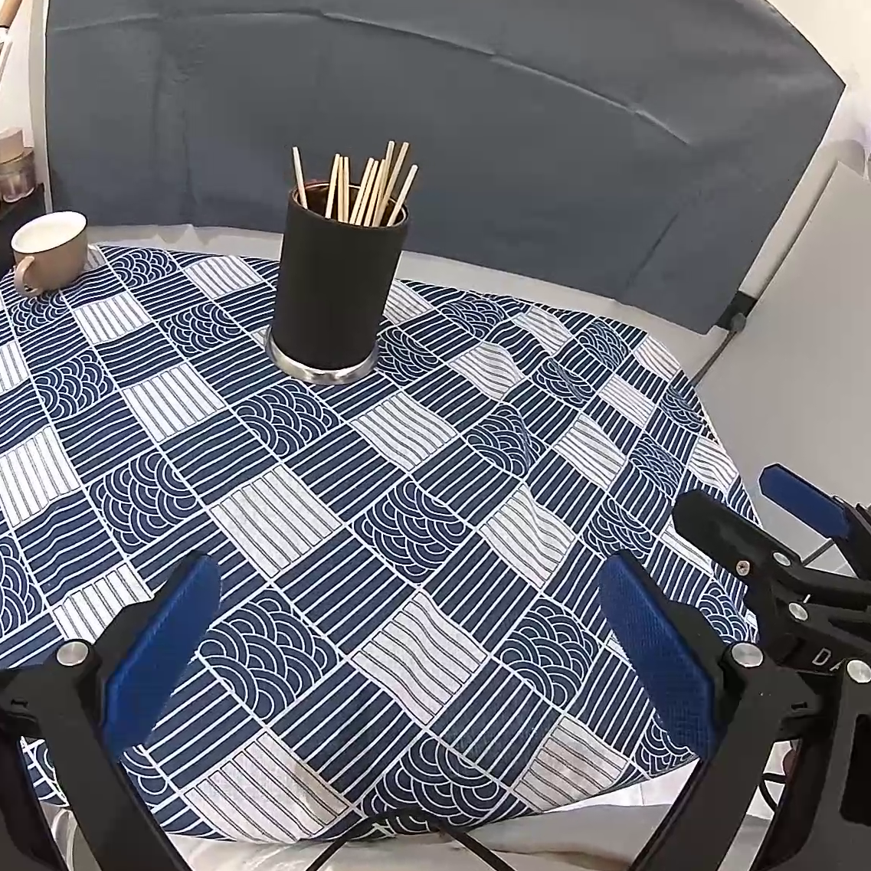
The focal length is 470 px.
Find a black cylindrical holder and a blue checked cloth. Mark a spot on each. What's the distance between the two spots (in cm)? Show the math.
Black cylindrical holder: at (334, 277), depth ≈ 37.0 cm
Blue checked cloth: at (407, 533), depth ≈ 36.5 cm
Gap in the image plane ≈ 21.4 cm
Depth gap = 37.0 − 36.5 = 0.5 cm
Distance = √(gap in the image plane² + depth gap²) = √(21.4² + 0.5²) = 21.4 cm
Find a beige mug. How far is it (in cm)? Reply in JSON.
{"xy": [49, 247], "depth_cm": 38.8}
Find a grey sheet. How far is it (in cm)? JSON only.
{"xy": [610, 119], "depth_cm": 49.5}
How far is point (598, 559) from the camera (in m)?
0.393
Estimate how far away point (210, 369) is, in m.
0.421
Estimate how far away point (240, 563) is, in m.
0.310
